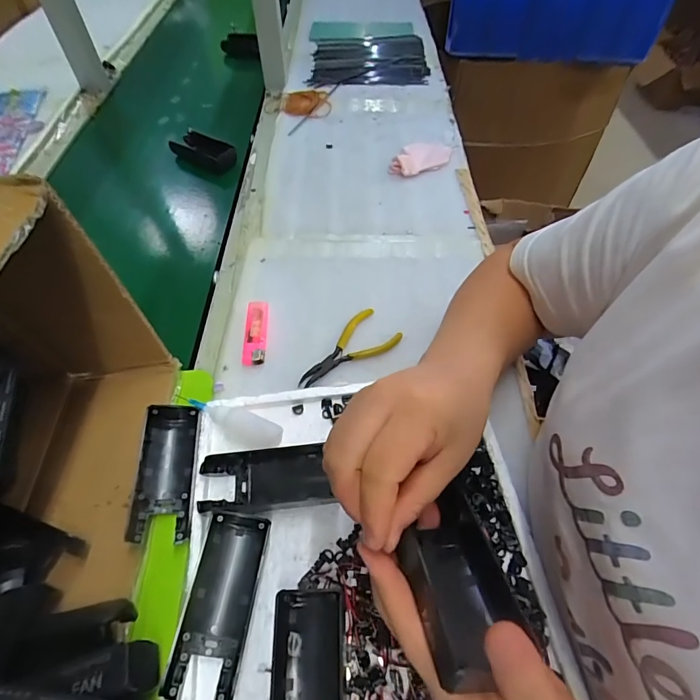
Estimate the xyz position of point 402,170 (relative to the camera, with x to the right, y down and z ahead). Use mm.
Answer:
(76, -259, 605)

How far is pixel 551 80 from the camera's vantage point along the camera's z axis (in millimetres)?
946

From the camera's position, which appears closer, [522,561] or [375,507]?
[375,507]

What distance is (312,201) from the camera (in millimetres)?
570

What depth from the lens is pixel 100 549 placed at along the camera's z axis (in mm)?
319

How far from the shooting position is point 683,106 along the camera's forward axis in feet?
6.79

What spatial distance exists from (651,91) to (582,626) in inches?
101.93

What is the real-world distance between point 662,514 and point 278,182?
574 millimetres

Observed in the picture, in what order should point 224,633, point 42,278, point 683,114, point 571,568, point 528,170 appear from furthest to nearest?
point 683,114, point 528,170, point 42,278, point 224,633, point 571,568

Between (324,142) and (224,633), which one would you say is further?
(324,142)

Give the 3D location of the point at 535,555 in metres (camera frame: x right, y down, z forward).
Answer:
(0.136, 0.151, 0.308)

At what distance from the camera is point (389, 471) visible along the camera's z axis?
20.5 cm

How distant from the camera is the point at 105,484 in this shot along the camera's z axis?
1.157 feet

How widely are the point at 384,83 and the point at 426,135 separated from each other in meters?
0.18

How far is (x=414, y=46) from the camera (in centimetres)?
81.1

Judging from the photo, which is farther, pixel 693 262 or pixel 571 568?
pixel 571 568

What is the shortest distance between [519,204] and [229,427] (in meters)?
0.95

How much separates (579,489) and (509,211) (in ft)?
3.12

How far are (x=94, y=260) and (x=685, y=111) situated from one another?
2.81 meters

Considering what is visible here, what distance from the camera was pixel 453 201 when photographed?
582 millimetres

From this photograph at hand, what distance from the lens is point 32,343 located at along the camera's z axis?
36.9 centimetres

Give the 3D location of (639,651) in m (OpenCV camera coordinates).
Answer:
(0.136, 0.142, 0.197)

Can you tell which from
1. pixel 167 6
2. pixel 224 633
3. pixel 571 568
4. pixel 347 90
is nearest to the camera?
pixel 571 568
